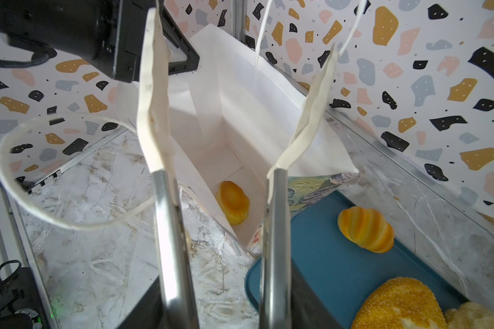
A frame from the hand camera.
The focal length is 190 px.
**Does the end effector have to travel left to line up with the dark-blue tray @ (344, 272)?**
no

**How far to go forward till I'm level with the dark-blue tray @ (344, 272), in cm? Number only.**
15.3

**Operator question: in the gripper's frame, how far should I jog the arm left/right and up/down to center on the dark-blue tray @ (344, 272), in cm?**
21.2 to the right, 23.2 down

